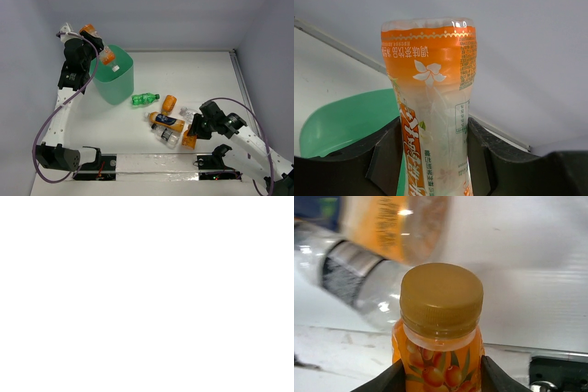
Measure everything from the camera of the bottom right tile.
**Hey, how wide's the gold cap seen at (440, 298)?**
About 3.7 centimetres.

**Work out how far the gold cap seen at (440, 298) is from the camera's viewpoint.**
About 10.5 centimetres.

